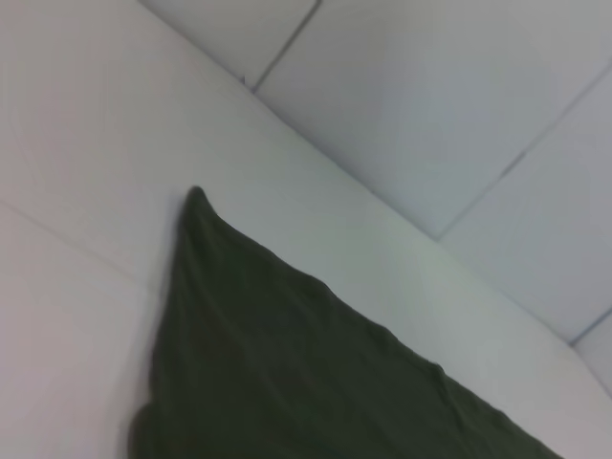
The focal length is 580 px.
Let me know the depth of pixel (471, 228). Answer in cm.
96.7
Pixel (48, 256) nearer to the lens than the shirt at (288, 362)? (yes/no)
yes
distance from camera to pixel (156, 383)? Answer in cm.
26.2
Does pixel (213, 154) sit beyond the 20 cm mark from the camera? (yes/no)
yes
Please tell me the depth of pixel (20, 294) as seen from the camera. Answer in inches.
9.9
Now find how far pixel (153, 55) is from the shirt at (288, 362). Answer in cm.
44.1
